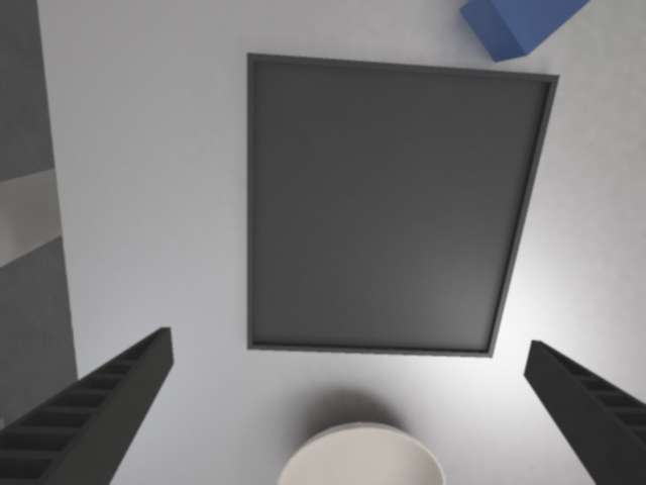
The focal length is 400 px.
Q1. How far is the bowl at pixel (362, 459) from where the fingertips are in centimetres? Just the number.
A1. 43.7

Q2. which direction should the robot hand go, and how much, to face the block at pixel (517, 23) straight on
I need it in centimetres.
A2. 13.1 right, 12.5 up

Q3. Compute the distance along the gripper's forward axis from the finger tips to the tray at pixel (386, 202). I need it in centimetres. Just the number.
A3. 27.4

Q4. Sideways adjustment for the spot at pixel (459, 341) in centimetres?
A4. 14.0 right

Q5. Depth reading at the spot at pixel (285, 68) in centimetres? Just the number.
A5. 34.0

